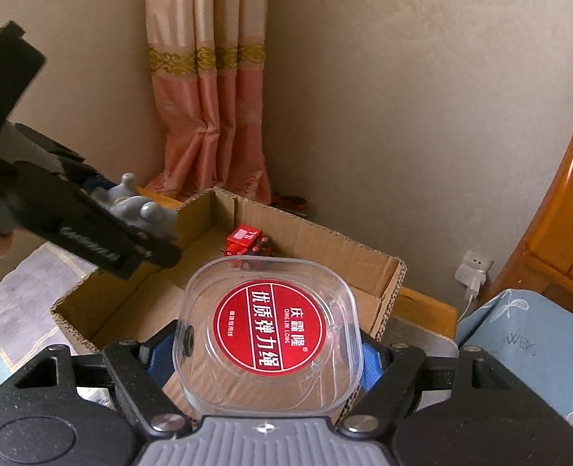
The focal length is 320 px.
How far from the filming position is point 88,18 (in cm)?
45.0

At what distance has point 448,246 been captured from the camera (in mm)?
849

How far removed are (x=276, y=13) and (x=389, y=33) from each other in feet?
1.01

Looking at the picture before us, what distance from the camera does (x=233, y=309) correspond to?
0.381ft

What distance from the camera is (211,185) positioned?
746 mm

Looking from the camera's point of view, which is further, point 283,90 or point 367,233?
point 367,233

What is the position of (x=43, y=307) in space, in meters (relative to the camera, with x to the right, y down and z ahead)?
(-0.291, 0.086, 0.309)

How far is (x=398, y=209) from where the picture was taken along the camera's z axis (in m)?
0.88

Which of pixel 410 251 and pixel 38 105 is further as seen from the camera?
pixel 410 251

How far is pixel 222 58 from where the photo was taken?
598mm

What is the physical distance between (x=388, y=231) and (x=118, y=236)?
34.06 inches

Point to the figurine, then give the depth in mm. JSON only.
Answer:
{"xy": [136, 207], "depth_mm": 216}

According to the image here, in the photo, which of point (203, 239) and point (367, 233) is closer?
point (203, 239)

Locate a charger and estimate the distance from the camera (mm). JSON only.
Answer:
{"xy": [473, 275], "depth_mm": 812}

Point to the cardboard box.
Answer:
(387, 293)

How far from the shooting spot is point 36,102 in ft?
1.47

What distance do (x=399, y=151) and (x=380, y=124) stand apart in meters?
0.09

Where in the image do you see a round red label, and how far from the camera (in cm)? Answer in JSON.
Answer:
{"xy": [270, 332], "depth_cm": 11.2}

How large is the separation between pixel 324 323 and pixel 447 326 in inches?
12.77

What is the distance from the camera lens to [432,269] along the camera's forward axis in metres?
0.91

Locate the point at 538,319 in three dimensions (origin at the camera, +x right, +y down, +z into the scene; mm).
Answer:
(511, 164, 501)
